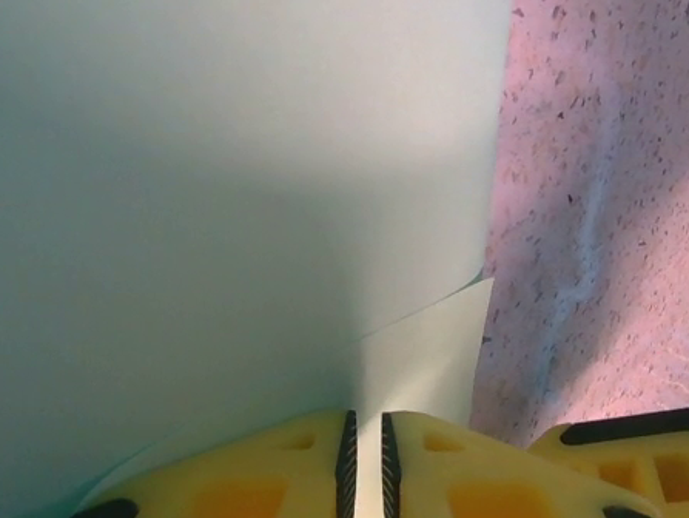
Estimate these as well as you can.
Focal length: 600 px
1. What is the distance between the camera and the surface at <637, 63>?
0.138 meters
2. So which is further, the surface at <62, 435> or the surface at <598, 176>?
the surface at <598, 176>
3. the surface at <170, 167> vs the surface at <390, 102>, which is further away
the surface at <390, 102>
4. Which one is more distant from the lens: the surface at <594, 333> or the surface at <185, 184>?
the surface at <594, 333>
